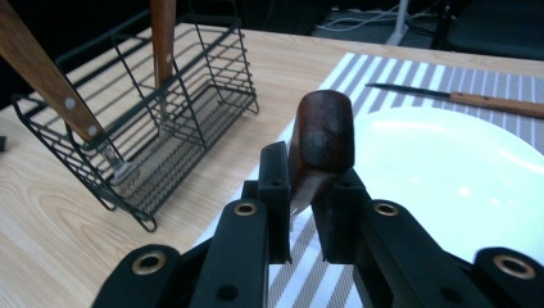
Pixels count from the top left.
From where the picture was taken, the plate seen at (x=448, y=173) is about 11 inches away.
Point (x=144, y=144) lies at roughly 14 inches from the camera.
From the viewpoint of this photo, point (x=194, y=32) is 25 inches away.
Point (x=415, y=84) and point (x=511, y=159) differ in depth, and the closer of them is point (x=511, y=159).
The image puts point (x=170, y=176) at a depth of 13 inches.
Relative to the camera, point (x=78, y=226) sits at a depth of 12 inches.
The distance from the camera to point (x=35, y=286) is 10 inches.
In the real scene, the plate seen at (x=448, y=173) and point (x=170, y=176) are separated by 12 inches, point to point.
